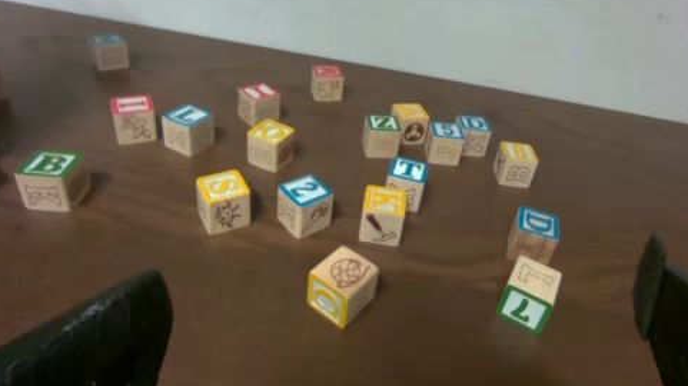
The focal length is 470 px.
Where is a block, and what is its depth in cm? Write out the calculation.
Pixel: (345, 273)
Endpoints: (318, 312), (364, 258)
Apparent size = √((364 − 318)² + (312 − 258)²) = 71 px
Physical size ≈ 4.3 cm
Depth = focal length × physical size ÷ apparent size = 470 × 4.3 ÷ 71 = 28.5 cm
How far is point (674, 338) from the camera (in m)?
0.09
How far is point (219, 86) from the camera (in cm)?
50.4
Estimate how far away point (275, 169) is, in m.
0.39
